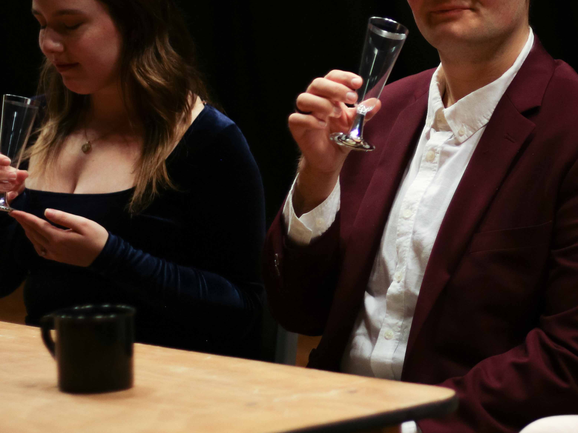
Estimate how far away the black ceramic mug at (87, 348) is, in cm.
466.4
